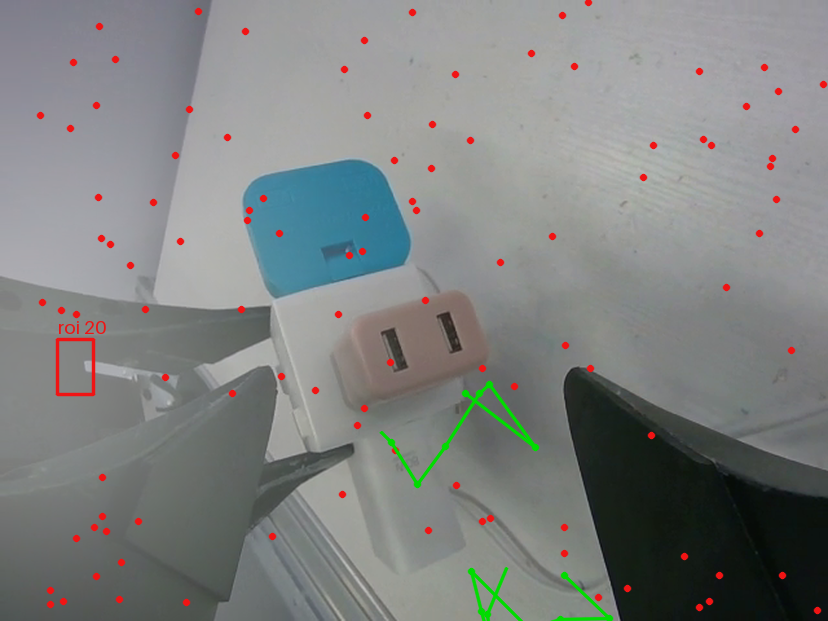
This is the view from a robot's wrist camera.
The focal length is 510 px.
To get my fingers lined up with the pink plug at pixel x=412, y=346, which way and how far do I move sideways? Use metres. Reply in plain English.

Roughly 0.002 meters left.

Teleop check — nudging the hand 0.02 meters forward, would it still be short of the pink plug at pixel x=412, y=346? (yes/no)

no

